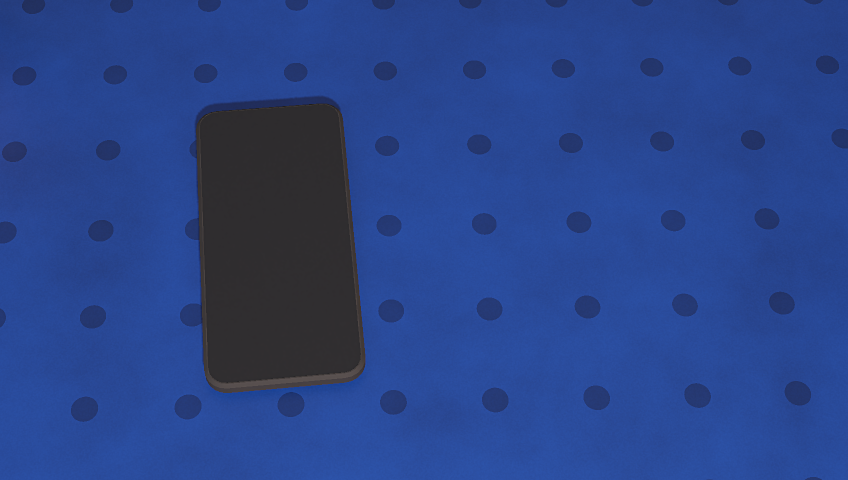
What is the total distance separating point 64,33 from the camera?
28.04 inches

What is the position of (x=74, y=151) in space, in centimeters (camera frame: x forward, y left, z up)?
(67.7, 16.8, 4.2)

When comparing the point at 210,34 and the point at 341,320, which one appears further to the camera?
the point at 210,34

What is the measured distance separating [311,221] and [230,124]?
0.221 ft

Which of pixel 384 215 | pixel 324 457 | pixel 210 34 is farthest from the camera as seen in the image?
pixel 210 34

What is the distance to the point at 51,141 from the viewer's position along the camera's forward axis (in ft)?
2.231

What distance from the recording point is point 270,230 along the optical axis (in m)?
0.649

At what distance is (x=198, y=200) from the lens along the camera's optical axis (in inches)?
25.90

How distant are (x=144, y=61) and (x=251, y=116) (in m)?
0.068

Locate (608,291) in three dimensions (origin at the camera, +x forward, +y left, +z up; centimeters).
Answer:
(64.6, -8.4, -2.4)

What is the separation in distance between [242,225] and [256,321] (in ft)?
0.164

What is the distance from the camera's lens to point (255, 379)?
0.612 m

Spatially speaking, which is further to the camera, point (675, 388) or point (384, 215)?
point (384, 215)

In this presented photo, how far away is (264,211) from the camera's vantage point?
654 mm

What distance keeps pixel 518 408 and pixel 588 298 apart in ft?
0.210

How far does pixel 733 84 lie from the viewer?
706mm

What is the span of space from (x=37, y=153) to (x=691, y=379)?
0.325 metres

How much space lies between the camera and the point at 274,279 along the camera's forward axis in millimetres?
636

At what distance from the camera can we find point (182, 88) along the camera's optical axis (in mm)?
697

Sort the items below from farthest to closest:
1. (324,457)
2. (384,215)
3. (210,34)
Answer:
1. (210,34)
2. (384,215)
3. (324,457)

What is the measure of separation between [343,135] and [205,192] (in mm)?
72

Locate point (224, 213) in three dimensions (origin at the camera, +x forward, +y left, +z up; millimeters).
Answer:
(653, 92, 12)
